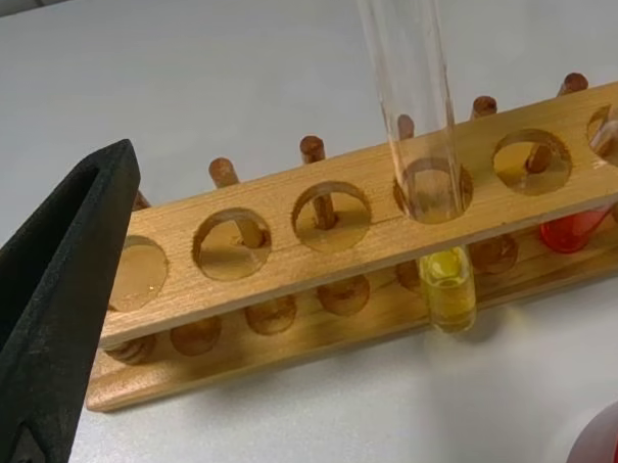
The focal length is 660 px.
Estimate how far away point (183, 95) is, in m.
0.32
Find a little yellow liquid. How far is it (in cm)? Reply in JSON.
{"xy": [445, 287], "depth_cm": 21.5}
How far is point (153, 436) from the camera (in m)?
0.25
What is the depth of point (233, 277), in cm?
18.6
